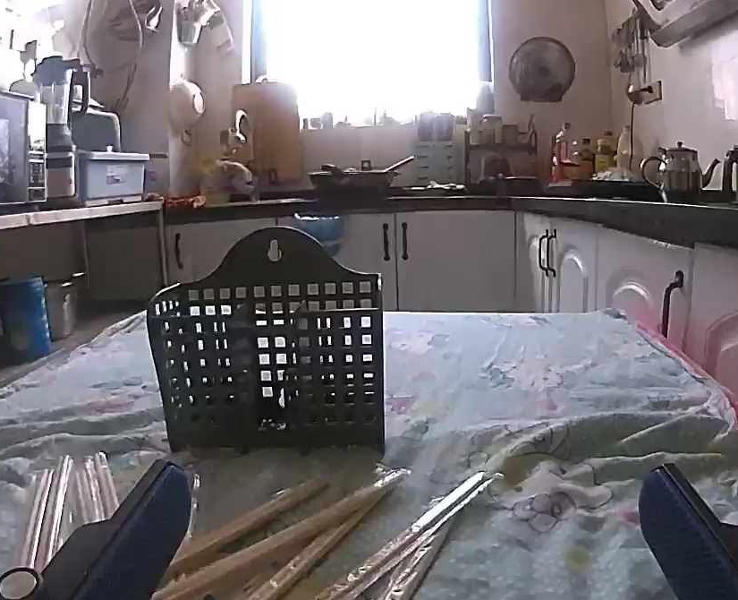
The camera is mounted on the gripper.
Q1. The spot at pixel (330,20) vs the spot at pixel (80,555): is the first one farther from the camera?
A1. yes

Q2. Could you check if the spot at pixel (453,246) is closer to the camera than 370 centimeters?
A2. yes

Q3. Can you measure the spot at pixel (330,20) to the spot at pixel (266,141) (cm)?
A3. 68 centimeters

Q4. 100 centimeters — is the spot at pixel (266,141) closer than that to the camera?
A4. no

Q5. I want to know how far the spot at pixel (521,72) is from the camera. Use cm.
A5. 221 centimeters

